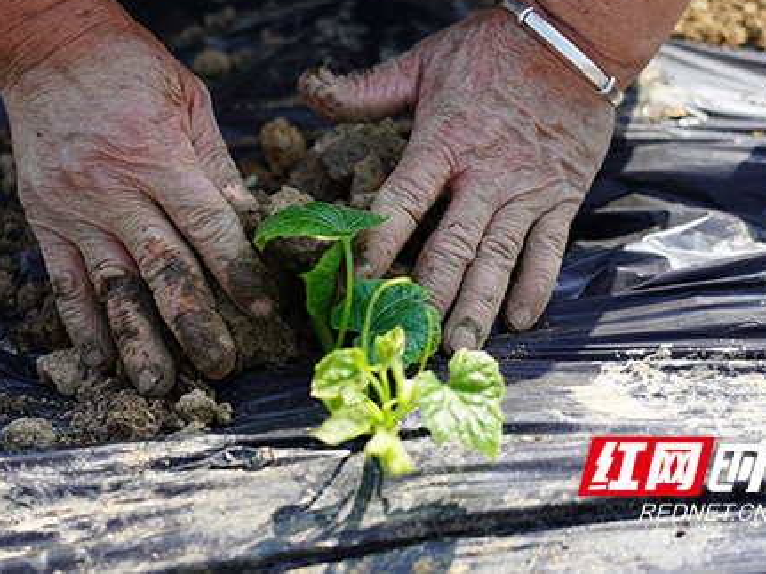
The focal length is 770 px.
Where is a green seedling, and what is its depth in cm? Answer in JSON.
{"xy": [386, 349], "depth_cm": 31.0}
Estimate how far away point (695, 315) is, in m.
0.428
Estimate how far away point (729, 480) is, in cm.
33.1
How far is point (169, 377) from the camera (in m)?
0.396
